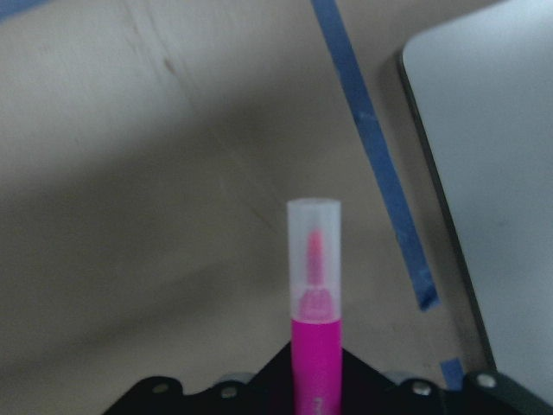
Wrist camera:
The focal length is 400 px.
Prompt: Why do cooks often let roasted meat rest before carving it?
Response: Resting helps the meat keep more of its juices when it is cut.

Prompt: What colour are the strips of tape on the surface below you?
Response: The strips of tape are blue.

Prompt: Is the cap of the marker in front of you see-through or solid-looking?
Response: See-through

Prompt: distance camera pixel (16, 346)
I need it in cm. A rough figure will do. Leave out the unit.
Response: 19

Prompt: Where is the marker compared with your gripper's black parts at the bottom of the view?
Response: The marker is between the black parts of my gripper.

